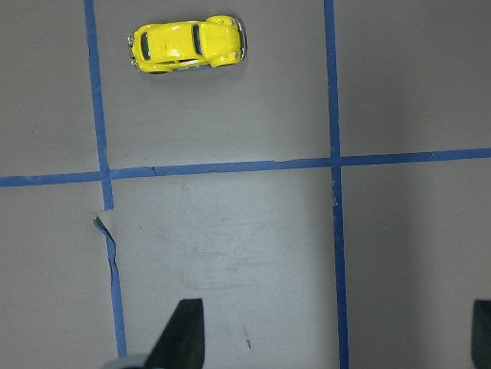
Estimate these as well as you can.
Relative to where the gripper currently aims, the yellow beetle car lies 145 mm left and 128 mm up.
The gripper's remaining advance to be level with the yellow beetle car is 274 mm.
